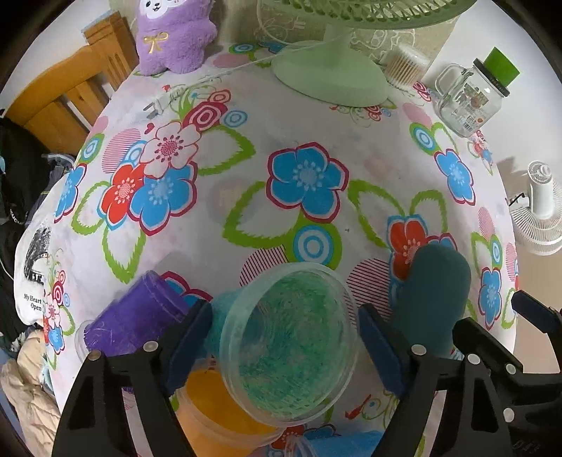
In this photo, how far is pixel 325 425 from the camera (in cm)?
14.3

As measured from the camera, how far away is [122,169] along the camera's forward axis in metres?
0.182

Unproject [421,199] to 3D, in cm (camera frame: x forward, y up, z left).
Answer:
(19.9, 5.0, -15.3)

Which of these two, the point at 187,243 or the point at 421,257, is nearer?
the point at 421,257

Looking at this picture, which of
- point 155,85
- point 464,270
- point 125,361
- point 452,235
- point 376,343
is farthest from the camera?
point 155,85

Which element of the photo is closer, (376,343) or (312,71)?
(376,343)

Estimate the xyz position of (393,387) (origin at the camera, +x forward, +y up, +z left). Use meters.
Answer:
(0.061, -0.054, -0.042)

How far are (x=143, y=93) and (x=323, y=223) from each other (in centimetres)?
31.8

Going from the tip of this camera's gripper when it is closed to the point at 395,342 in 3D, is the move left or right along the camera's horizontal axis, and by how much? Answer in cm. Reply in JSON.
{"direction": "right", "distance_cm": 4.6}

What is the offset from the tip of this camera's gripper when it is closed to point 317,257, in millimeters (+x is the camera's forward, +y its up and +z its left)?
(45, 25, -28)

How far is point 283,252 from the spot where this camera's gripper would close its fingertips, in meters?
0.053

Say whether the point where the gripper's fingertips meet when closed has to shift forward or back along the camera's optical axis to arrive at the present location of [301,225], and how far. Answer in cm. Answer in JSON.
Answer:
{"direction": "forward", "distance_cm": 5.0}

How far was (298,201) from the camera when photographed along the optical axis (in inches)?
7.31

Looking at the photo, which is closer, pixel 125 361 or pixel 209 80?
pixel 125 361

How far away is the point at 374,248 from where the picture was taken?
0.595 feet

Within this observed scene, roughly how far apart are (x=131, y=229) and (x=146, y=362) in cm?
15.6

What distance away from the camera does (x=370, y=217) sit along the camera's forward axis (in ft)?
0.616

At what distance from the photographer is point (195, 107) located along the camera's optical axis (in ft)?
0.672

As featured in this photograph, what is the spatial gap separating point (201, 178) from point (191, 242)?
0.061 m

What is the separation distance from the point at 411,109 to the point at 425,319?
29.6cm

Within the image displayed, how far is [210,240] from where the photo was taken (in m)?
0.173

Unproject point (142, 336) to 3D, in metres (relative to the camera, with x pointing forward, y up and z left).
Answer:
(0.100, -0.054, 0.083)

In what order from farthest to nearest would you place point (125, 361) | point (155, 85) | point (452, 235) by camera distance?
point (155, 85) > point (452, 235) > point (125, 361)

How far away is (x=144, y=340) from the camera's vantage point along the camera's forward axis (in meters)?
0.099

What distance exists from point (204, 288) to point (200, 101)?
21.9 cm

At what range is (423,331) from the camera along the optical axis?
0.118 m

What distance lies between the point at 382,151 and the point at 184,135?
0.722ft
